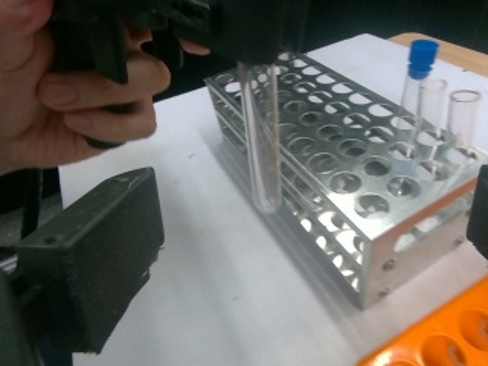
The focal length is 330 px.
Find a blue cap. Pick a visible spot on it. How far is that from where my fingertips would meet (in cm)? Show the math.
Where the fingertips would meet: at (317, 202), depth: about 11.2 cm
Blue cap: at (423, 57), depth: about 19.5 cm
Forward = object depth - fingertip depth = 19.5 - 11.2 = 8.3 cm
Right of the fingertips: about 6.9 cm
Down from the fingertips: about -8.1 cm
Distance = sqrt(forward^2 + right^2 + down^2) = sqrt(8.3^2 + 6.9^2 + (-8.1)^2) = 13.5 cm
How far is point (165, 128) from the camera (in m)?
0.399
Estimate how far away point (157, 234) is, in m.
0.087
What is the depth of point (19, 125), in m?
0.169
